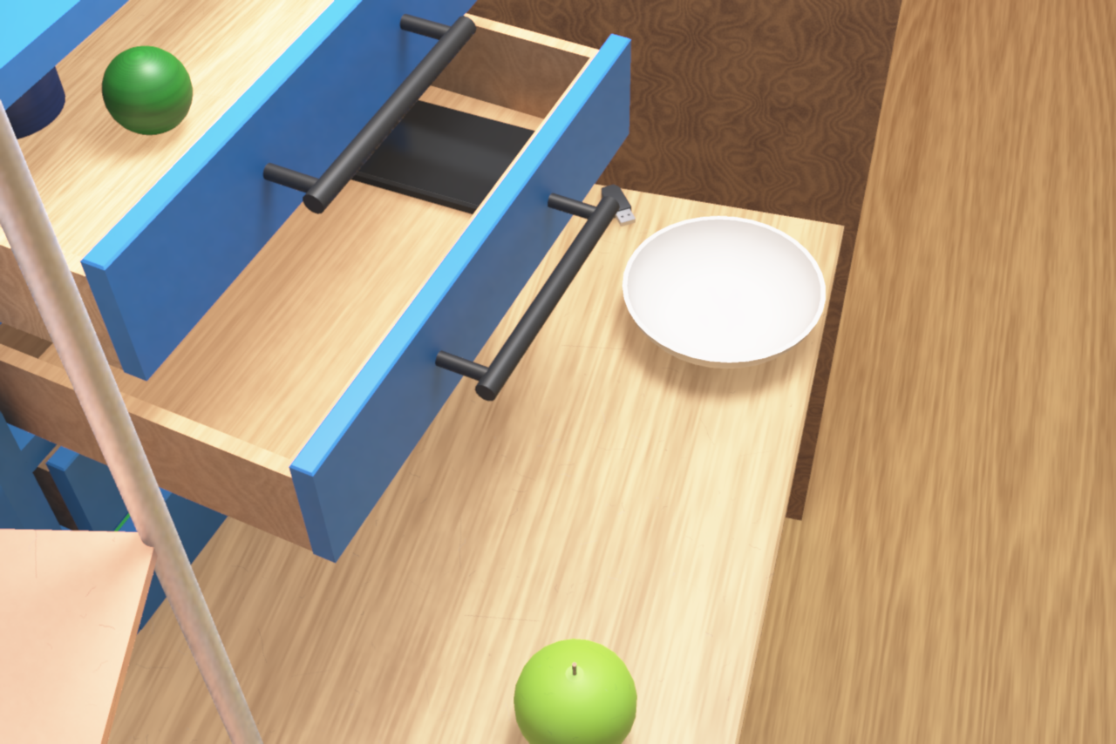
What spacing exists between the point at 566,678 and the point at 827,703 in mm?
998

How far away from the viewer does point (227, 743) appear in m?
0.798

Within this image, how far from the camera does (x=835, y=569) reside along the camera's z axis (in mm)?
1788

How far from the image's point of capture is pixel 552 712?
2.443 feet

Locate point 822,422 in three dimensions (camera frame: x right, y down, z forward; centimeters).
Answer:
(36.5, 7.0, 194.1)

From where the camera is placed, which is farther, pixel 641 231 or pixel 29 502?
pixel 641 231

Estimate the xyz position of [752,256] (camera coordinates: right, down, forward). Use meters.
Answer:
(0.141, -0.084, 1.018)

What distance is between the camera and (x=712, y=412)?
0.945 metres

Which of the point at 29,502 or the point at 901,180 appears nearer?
the point at 29,502

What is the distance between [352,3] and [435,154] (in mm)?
163

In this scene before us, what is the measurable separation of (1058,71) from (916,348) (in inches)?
28.29

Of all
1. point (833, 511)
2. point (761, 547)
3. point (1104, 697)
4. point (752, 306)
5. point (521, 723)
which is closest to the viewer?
point (521, 723)

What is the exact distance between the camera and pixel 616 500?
900mm

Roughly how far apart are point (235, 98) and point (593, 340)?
1.161 feet

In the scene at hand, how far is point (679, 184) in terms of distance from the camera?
1.456m

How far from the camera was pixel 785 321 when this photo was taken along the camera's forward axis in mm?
986

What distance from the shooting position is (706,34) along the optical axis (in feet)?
4.291

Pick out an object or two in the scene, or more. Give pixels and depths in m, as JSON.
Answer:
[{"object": "bowl", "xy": [724, 291], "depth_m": 1.012}, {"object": "USB stick", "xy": [625, 206], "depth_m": 1.067}]
